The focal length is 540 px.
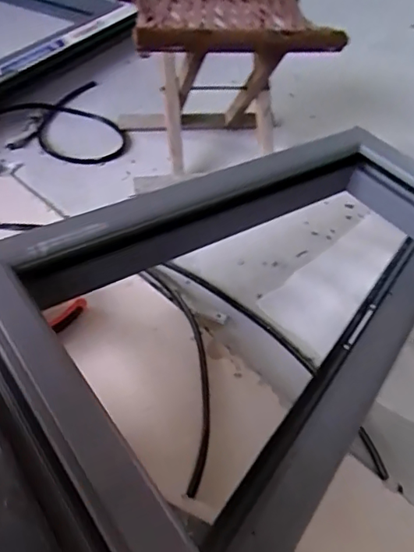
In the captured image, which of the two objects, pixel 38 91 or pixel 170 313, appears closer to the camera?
pixel 170 313

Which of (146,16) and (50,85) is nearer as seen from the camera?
(146,16)

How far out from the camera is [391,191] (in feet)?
2.216

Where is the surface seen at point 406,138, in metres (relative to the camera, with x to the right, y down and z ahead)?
(0.421, -0.290, 1.130)

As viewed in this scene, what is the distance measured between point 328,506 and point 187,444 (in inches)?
6.10

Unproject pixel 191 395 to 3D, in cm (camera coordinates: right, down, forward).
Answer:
(-1.8, 13.8, 61.8)

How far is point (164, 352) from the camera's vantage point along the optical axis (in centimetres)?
65.9

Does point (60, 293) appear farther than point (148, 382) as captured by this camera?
No

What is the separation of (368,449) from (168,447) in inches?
8.73

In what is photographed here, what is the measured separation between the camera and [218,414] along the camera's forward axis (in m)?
0.610

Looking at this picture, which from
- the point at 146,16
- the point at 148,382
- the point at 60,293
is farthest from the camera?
the point at 146,16

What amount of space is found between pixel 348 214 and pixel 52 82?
67.4 cm

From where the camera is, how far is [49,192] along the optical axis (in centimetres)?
90.3

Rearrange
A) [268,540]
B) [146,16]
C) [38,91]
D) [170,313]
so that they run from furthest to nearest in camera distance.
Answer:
[38,91]
[146,16]
[170,313]
[268,540]

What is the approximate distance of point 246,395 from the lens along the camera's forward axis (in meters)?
0.628

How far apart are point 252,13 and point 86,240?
58.6 cm

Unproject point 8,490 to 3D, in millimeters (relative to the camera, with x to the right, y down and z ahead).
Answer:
(-173, 187, 466)

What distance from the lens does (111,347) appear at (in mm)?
656

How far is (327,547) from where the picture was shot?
510mm

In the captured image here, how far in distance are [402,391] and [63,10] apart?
4.336 feet

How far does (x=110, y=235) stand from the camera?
52.6 cm

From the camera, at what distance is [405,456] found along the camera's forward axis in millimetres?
597

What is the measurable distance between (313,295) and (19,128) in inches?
24.65
